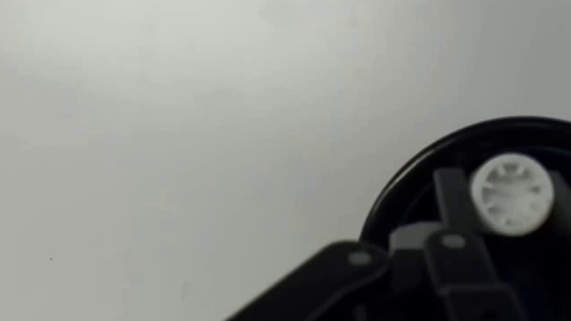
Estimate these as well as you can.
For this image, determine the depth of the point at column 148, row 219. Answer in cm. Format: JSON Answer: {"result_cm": 29.9}
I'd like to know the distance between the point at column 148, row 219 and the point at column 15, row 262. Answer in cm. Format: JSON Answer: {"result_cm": 6.4}
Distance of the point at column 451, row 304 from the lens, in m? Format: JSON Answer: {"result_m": 0.099}
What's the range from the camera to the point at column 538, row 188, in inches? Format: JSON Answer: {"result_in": 5.6}
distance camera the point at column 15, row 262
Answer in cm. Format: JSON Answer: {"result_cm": 31.3}
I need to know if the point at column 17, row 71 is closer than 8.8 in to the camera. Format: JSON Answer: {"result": false}
